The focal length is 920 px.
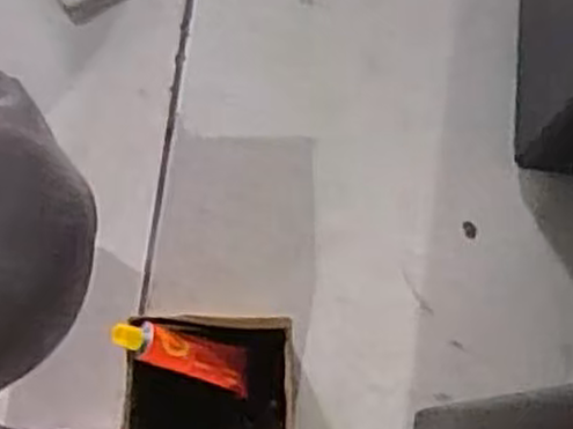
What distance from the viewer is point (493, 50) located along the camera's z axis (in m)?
0.614

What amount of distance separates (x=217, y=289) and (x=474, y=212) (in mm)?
172

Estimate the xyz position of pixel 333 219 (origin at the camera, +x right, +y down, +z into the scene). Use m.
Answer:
(0.031, 0.003, 0.596)

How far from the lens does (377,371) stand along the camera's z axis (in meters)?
0.571

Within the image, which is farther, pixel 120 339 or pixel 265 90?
pixel 265 90

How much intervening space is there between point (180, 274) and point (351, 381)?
127mm

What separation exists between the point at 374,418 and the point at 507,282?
4.74 inches

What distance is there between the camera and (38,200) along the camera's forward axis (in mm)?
257

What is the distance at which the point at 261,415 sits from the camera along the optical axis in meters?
0.543

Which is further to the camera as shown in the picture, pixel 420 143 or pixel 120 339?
pixel 420 143

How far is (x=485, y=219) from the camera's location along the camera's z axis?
59.5 centimetres

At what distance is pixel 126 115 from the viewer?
1.972 ft

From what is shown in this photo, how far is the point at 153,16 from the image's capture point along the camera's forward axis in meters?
0.616

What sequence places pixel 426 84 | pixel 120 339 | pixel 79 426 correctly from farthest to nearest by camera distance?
pixel 426 84 → pixel 79 426 → pixel 120 339

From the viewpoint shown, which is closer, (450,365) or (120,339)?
(120,339)

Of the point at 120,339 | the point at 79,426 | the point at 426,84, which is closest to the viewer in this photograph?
the point at 120,339

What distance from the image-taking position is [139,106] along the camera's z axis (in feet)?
1.980

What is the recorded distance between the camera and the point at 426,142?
607mm

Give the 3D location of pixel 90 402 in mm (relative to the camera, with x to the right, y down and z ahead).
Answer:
(-121, 117, 559)

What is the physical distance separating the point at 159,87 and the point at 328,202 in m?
0.136

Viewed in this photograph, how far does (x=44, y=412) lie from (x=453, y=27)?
364 mm

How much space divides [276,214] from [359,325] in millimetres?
89

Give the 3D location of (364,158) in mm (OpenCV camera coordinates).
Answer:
(50, -36, 604)
